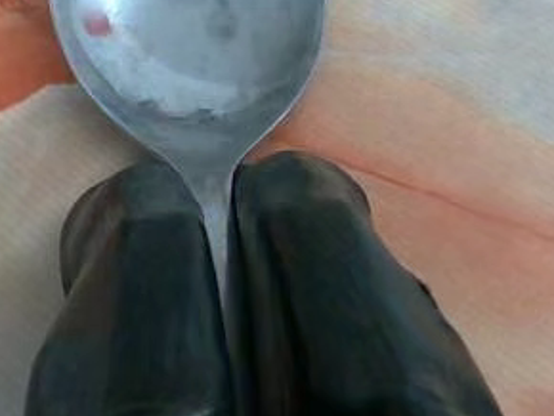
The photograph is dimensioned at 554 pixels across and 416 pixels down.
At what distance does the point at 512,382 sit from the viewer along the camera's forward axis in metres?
0.094

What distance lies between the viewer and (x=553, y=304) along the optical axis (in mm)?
100

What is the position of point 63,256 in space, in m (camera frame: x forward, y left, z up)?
(0.099, 0.028, -0.007)

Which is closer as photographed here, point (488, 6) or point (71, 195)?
point (71, 195)

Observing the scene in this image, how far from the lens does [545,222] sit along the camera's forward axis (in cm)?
10.7

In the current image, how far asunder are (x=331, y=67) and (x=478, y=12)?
25 mm

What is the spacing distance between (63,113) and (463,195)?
0.193 feet

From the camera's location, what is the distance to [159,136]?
0.118 meters

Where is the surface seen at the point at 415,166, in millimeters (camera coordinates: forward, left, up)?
(110, -19, 5)

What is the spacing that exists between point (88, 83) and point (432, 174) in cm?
5.4

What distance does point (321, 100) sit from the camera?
115mm

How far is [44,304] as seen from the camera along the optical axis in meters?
0.097

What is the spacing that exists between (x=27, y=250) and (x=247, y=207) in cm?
3.0

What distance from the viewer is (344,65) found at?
118mm

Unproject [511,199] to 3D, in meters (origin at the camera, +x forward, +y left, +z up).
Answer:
(0.108, -0.031, 0.001)

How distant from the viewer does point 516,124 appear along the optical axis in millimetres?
115

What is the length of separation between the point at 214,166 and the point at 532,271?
0.151 ft

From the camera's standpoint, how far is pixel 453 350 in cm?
8.6
